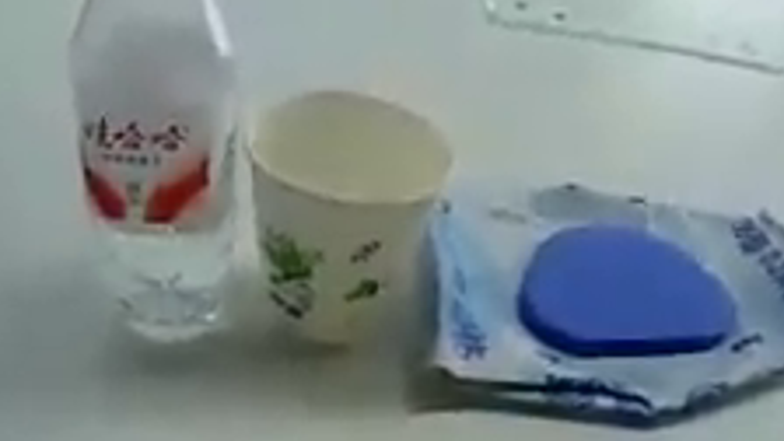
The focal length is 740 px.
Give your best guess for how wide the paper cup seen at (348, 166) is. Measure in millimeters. 60 millimeters
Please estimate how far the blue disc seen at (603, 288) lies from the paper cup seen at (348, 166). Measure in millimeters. 134 millimeters
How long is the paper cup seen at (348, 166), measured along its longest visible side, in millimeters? 93 millimeters
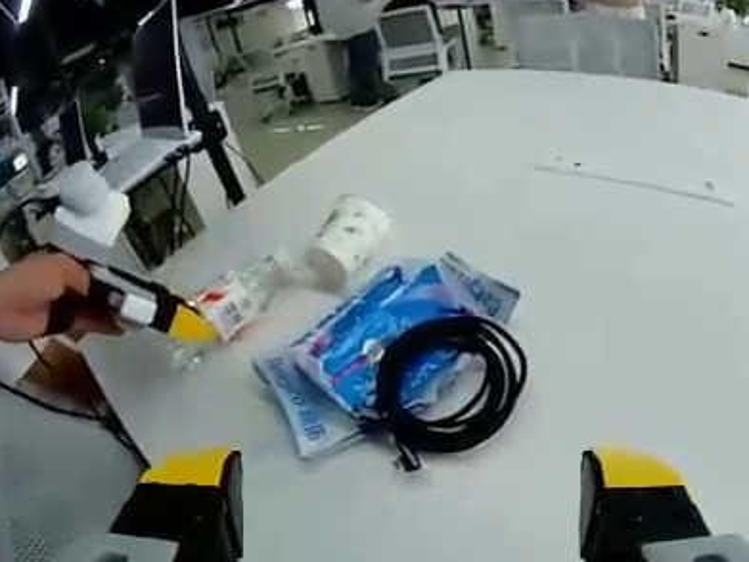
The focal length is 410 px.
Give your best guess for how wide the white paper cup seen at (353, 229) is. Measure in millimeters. 58 millimeters
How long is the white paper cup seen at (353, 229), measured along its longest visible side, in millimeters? 100 millimeters
